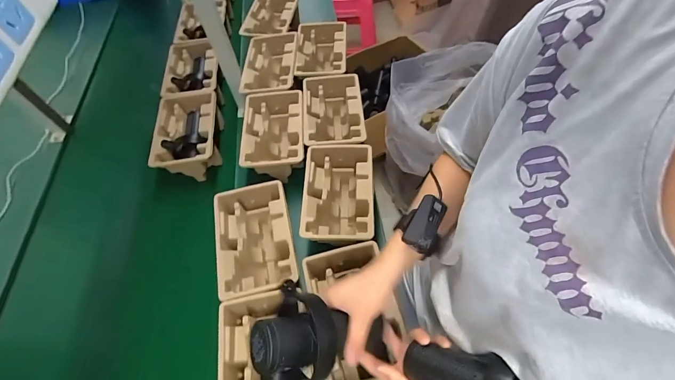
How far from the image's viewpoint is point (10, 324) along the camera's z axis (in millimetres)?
656

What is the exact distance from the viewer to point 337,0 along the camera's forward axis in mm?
1650

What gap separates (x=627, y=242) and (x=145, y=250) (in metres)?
0.928

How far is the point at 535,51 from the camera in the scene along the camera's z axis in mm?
235

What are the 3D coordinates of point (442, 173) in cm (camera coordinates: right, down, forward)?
(14.4, -2.2, 44.1)

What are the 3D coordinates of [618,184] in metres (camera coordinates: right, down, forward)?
(0.168, -0.003, 0.191)

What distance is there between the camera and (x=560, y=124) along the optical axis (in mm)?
222

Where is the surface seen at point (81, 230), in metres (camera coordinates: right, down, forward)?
(-0.603, 0.095, 0.754)

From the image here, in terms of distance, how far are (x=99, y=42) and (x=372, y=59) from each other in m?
1.097

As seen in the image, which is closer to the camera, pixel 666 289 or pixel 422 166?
pixel 666 289

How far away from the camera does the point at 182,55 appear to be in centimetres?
92.7

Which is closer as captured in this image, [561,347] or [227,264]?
[561,347]

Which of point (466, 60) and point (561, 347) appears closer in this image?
point (561, 347)

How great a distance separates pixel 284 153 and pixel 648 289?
0.759 m

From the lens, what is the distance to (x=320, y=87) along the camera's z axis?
81.9 centimetres

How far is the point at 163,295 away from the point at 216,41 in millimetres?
651

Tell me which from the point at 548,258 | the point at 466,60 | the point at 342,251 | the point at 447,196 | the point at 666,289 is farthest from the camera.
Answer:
the point at 466,60

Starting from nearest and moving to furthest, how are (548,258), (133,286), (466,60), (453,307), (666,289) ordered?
(666,289), (548,258), (453,307), (133,286), (466,60)

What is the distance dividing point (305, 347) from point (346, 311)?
71 millimetres

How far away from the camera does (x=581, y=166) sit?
20.9 cm

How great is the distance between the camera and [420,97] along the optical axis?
4.038ft

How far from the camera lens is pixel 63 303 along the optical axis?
717 millimetres

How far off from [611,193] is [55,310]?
97.8cm
